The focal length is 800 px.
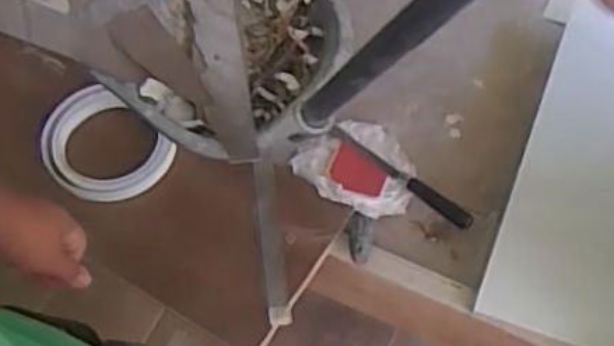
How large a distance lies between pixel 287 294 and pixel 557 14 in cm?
64.8

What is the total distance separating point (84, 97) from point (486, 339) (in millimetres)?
670

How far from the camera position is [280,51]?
0.92 m

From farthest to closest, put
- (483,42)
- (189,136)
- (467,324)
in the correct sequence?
(483,42), (467,324), (189,136)

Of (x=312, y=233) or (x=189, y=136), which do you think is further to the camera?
(x=312, y=233)

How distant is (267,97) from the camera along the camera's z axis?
0.90 meters

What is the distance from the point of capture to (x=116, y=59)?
0.89 m

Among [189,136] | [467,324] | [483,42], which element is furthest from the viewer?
[483,42]

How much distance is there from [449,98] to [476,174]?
144 millimetres

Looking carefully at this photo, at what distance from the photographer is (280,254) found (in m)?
1.08

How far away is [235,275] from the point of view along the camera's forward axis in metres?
1.07

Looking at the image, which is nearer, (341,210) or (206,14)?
(206,14)

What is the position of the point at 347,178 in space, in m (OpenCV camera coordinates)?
(0.060, 0.008, 1.154)

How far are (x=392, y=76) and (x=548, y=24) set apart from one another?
272mm

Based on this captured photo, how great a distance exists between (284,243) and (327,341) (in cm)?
44.7

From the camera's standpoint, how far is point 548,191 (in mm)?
1170

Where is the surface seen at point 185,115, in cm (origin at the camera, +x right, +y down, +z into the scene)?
(-12.6, -6.0, 86.8)

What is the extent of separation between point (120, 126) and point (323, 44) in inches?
15.34

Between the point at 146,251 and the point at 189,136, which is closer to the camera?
the point at 189,136

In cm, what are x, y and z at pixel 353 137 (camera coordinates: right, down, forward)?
(7.2, -5.3, 122.0)

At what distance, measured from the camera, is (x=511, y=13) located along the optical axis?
132.4 cm

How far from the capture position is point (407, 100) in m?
1.29

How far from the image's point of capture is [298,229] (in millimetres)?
1100
